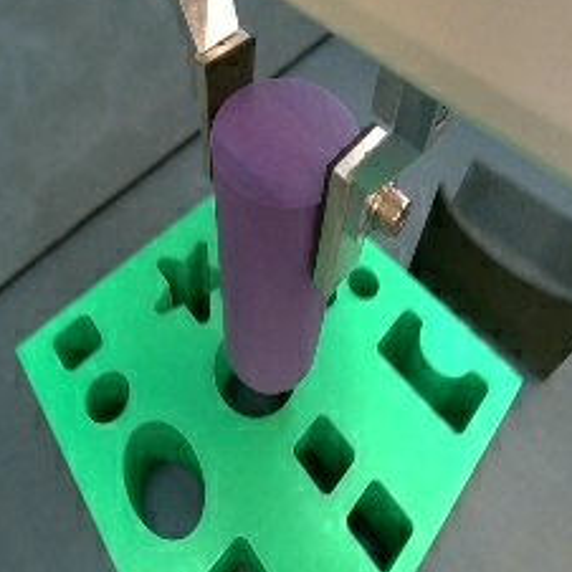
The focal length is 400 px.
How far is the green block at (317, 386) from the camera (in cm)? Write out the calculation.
Real span: about 23.1 cm
Opposite edges: (112, 553), (428, 296)
Span in pixels = sqrt((428 - 112)^2 + (553 - 296)^2) = 407 px
Depth = focal length * real span / span in pixels = 400 * 23.1 / 407 = 22.7 cm
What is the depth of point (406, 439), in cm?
22.9
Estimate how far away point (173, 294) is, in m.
0.319
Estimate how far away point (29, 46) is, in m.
0.346
